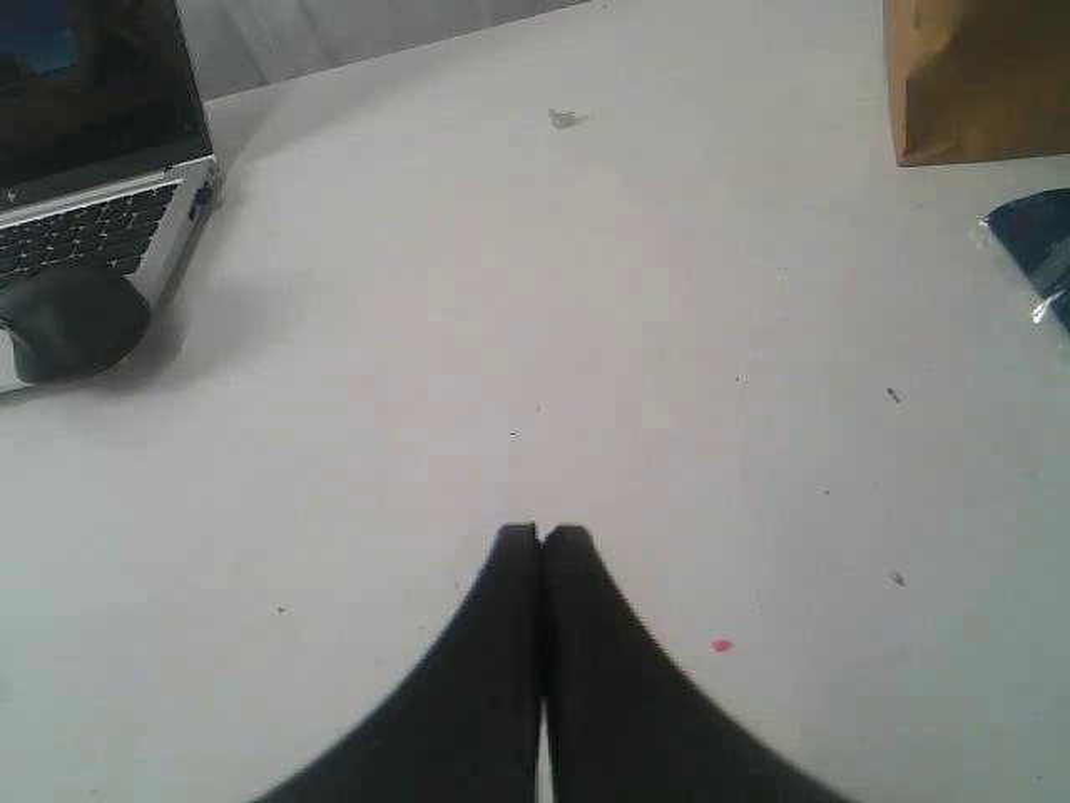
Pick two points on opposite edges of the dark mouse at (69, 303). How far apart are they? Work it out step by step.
Actual size ≈ 4.4 cm
Opposite edges: (55, 265), (95, 371)
Size in the image = √((95 − 55)² + (371 − 265)²) = 113 px
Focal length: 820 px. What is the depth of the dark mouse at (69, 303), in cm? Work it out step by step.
Depth = focal length × actual size / size in the image = 820 × 4.4 / 113 = 31.9 cm
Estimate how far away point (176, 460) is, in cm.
30.4
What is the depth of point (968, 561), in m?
0.21
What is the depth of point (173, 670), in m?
0.23
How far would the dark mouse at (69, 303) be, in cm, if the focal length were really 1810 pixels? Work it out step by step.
Depth = focal length × actual size / size in the image = 1810 × 4.4 / 113 = 70.5 cm
